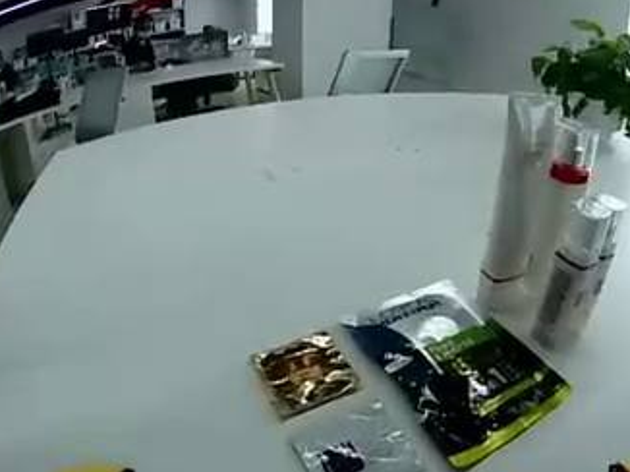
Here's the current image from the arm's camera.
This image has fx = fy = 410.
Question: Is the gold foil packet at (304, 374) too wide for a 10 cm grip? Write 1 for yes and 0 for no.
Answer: 0

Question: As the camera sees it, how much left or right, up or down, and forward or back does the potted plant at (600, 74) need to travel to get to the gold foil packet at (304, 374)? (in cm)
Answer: 64.0 to the left, 59.9 down, 51.4 back

